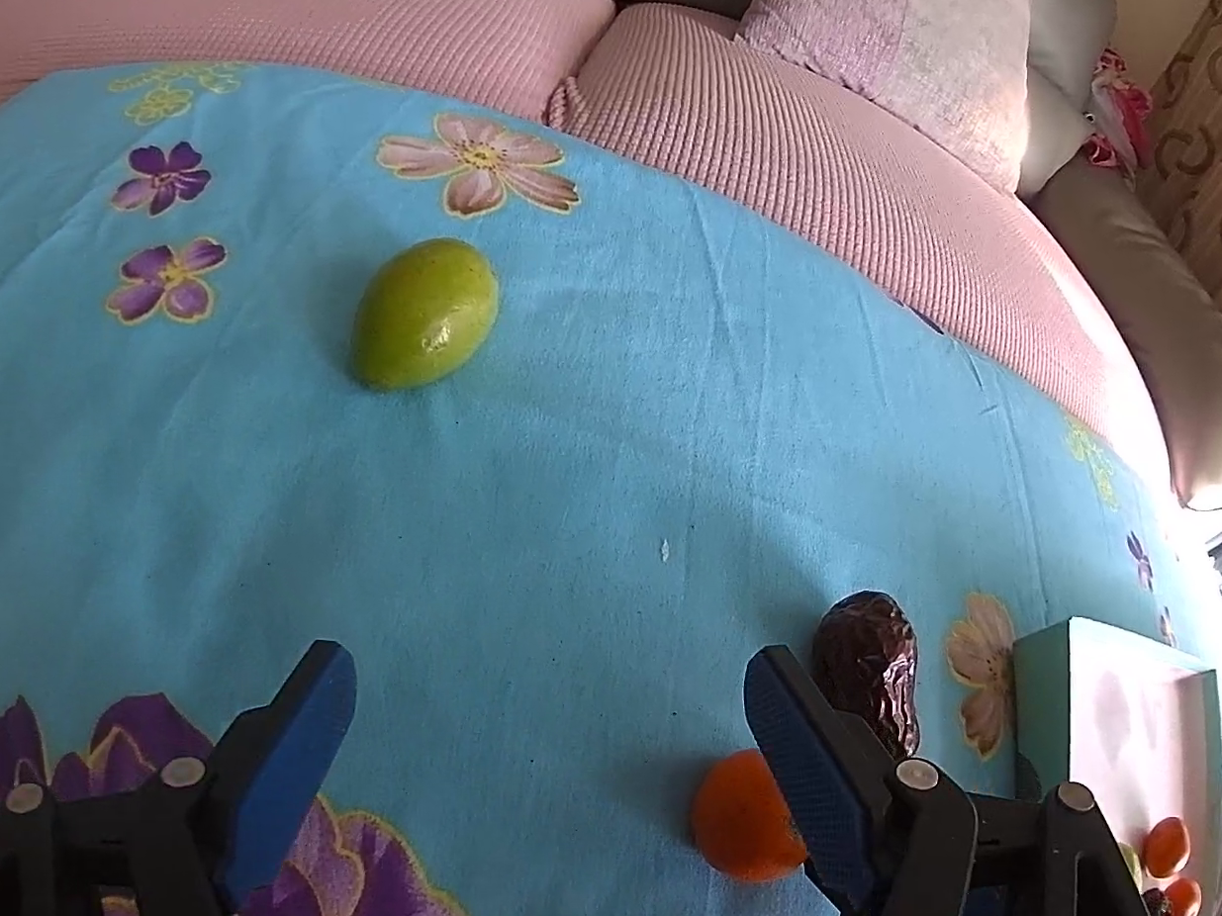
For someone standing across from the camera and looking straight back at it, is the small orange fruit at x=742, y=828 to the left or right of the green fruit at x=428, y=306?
left
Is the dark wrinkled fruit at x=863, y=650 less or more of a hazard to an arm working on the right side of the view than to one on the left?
more
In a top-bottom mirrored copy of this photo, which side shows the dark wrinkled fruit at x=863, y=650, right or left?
right
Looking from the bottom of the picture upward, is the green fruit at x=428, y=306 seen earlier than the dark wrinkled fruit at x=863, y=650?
no
